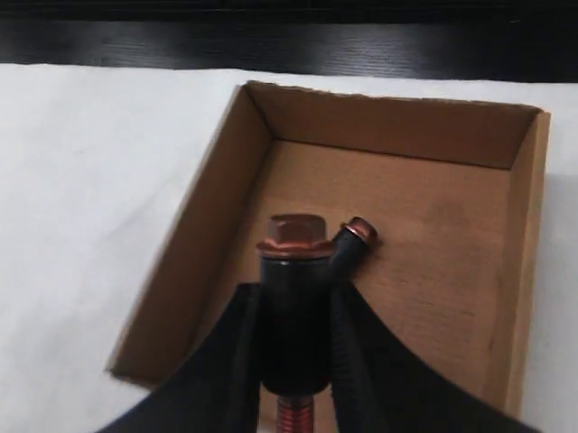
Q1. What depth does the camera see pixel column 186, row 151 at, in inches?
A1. 12.2 in.

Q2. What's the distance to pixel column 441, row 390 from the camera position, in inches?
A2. 2.8 in.

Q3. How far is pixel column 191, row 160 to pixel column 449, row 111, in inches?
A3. 6.8 in.

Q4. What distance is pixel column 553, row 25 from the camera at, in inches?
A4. 11.4 in.

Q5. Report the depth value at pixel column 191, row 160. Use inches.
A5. 12.0 in.

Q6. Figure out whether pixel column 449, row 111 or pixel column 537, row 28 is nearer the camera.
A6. Pixel column 449, row 111.

